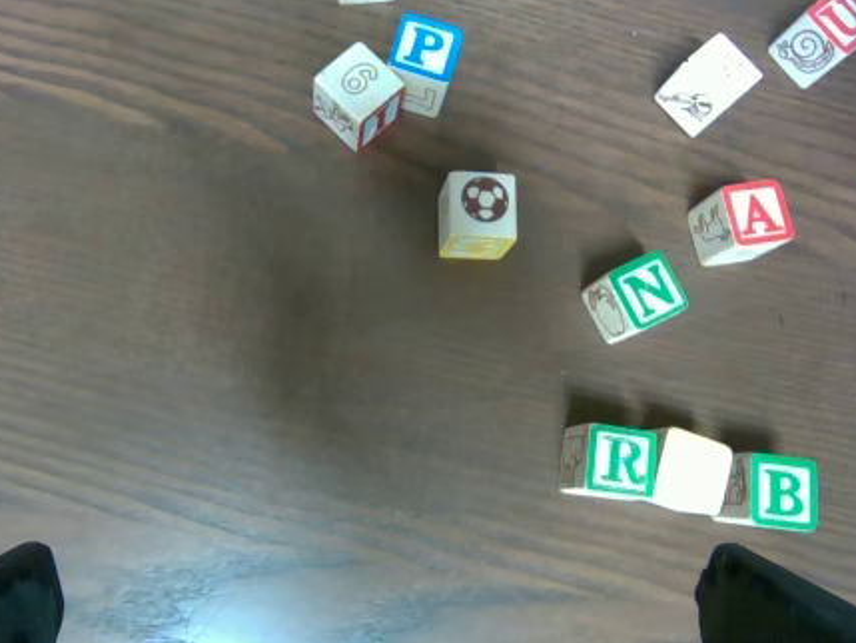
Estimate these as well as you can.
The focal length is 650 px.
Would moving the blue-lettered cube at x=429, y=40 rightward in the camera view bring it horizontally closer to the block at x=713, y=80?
yes
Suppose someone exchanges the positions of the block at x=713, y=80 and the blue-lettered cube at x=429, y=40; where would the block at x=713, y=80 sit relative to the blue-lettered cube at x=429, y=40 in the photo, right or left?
left
